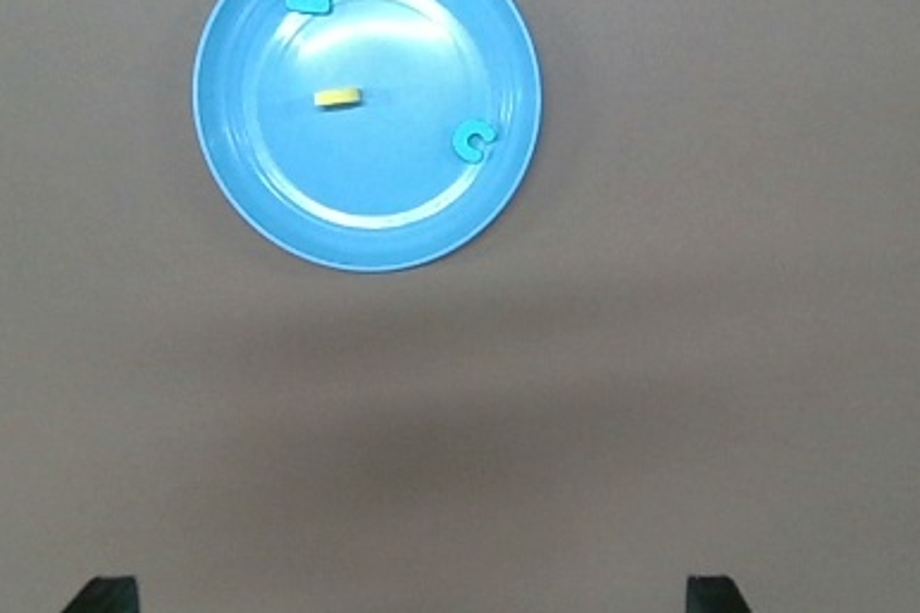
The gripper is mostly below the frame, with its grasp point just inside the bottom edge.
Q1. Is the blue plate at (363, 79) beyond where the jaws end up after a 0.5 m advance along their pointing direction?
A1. No.

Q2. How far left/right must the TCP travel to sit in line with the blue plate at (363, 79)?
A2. Left by 0.055 m.

